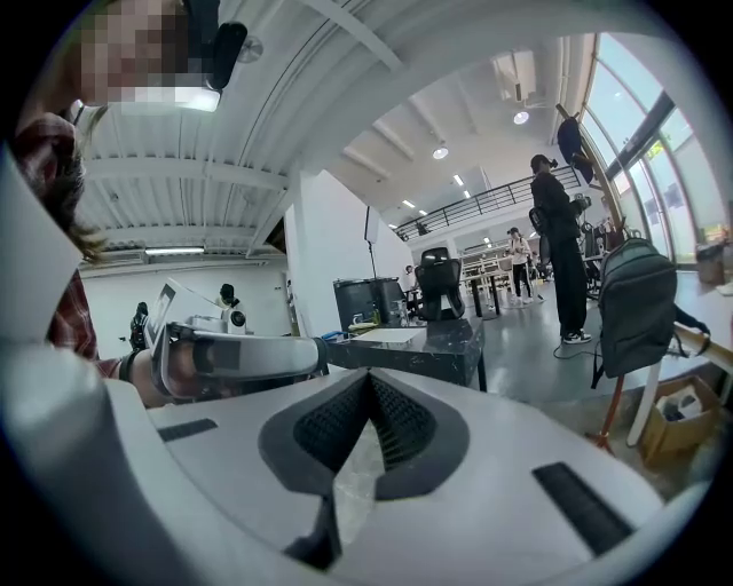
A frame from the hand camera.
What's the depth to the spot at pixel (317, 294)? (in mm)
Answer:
1772mm
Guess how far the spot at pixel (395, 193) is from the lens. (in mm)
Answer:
6259mm
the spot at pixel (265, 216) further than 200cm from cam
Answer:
yep
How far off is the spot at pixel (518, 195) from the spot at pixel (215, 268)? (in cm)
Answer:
962.6cm
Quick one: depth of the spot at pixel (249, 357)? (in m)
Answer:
0.098m
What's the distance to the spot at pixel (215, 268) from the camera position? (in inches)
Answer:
149.9in
